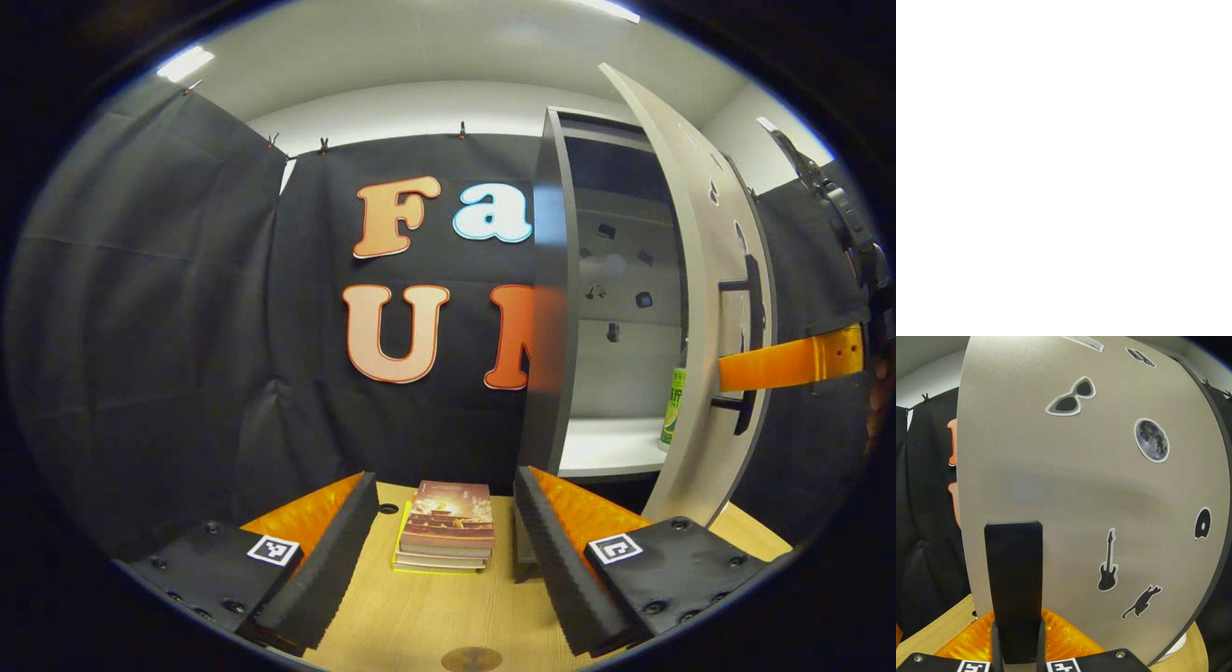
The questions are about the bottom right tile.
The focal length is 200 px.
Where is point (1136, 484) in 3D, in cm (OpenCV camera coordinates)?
(6.8, -2.2, 17.1)

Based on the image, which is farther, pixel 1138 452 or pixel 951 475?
pixel 951 475

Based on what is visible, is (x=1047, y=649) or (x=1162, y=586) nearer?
(x=1047, y=649)

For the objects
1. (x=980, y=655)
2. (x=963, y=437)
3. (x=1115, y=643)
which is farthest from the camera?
(x=1115, y=643)

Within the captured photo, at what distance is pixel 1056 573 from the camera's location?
158mm

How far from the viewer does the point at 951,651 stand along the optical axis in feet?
0.189

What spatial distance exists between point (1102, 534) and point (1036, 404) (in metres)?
0.139

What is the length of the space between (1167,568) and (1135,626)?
9.5 centimetres

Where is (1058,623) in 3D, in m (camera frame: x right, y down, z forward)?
(0.002, 0.089, 0.106)

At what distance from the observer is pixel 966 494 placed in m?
0.134

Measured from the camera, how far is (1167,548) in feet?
0.611

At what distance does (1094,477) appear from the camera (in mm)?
161

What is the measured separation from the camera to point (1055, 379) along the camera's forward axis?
0.145 meters

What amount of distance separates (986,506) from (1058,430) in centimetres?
9.1

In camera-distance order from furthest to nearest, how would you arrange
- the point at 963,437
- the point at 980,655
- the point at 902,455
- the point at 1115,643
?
the point at 902,455 → the point at 1115,643 → the point at 963,437 → the point at 980,655

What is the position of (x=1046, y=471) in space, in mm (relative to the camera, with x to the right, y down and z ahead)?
(-13, -30, 151)

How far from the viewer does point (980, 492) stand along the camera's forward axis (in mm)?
137

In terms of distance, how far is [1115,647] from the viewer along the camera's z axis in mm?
185

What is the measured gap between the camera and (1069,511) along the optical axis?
158 millimetres

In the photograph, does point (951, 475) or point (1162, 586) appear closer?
point (1162, 586)

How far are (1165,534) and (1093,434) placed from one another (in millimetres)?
132

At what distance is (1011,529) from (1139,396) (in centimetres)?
19.3

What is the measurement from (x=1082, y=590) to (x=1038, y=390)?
0.212 meters
